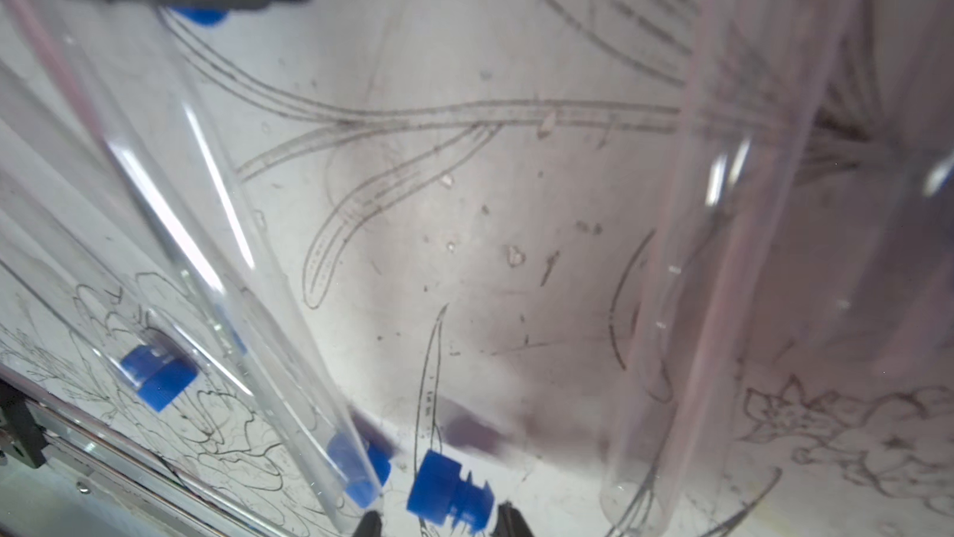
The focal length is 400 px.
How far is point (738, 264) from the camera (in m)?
0.067
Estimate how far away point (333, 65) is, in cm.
7.3
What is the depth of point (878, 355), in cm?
6.7
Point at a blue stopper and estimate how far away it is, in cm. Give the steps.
Location: (160, 373)
Edge pixels: (135, 348), (178, 393)
Size in the image = √((178 - 135)² + (393 - 348)²) = 62 px
True size ≈ 2.1 cm
Depth = focal length × true size / size in the image = 400 × 2.1 / 62 = 13.5 cm
